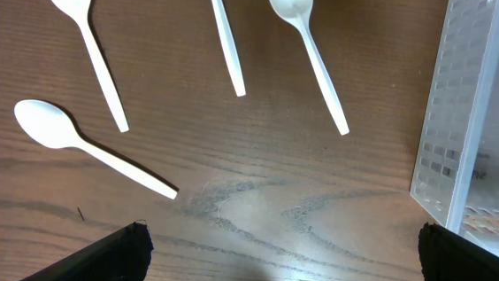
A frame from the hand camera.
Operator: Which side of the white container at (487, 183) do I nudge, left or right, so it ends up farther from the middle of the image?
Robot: Left
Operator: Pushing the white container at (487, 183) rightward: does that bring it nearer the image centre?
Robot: No
